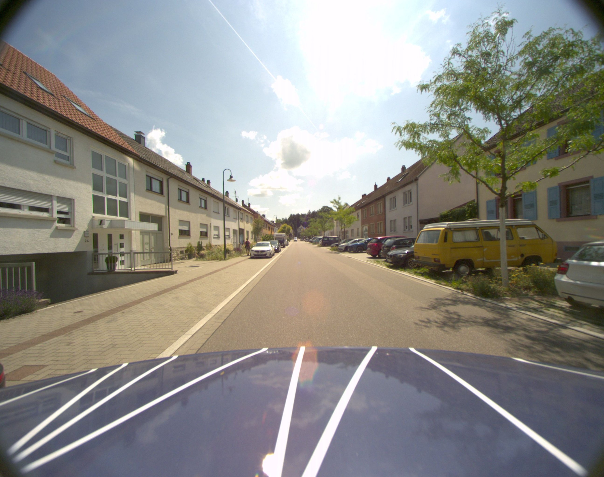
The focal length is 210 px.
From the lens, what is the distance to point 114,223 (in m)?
10.2

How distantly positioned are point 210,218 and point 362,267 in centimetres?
1802

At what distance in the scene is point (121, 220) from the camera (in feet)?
39.1

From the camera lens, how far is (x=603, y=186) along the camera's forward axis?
28.1 feet

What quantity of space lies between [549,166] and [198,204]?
24.5m

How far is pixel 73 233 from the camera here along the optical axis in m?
9.32

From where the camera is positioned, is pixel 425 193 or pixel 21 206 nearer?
pixel 21 206

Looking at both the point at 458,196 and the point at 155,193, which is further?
the point at 458,196

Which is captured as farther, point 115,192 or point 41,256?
point 115,192

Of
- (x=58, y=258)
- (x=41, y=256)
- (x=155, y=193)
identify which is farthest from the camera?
(x=155, y=193)

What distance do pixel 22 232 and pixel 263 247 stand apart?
12.7m

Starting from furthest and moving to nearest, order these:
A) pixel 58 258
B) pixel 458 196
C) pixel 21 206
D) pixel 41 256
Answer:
pixel 458 196
pixel 58 258
pixel 41 256
pixel 21 206

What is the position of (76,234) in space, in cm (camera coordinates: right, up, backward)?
(-1012, 28, -945)

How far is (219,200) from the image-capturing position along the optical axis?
25912mm

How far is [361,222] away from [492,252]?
33.5 metres

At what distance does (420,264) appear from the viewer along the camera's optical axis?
8563 millimetres

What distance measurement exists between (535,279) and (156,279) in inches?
539

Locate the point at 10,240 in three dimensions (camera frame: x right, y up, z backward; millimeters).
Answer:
(-10117, 17, -7331)

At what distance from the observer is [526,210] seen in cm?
1142

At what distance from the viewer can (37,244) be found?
8.06 metres

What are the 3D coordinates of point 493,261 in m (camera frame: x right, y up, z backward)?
(6.68, -0.74, -7.45)

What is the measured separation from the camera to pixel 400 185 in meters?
24.5

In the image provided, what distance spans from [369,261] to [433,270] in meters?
6.46
